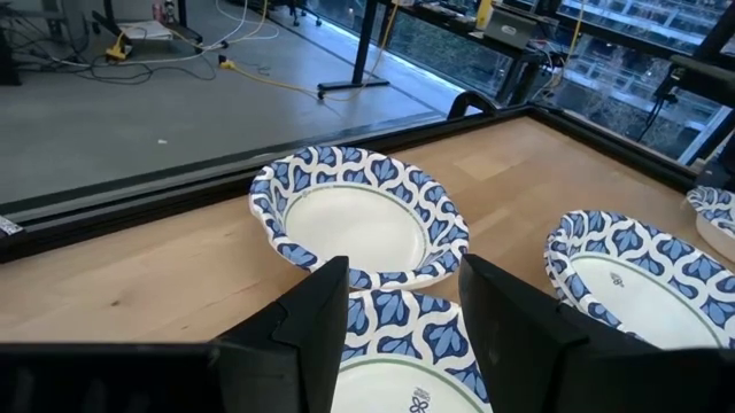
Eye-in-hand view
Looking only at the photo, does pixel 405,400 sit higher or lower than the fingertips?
In the photo, pixel 405,400 appears lower than the fingertips.
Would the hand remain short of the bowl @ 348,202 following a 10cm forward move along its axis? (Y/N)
Y
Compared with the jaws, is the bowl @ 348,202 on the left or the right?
For the bowl @ 348,202, it's left.
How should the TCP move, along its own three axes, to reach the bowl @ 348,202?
It's 3.3cm left, 6.3cm down and 25.1cm forward.
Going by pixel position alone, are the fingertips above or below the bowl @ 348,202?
In the picture, the fingertips are below the bowl @ 348,202.
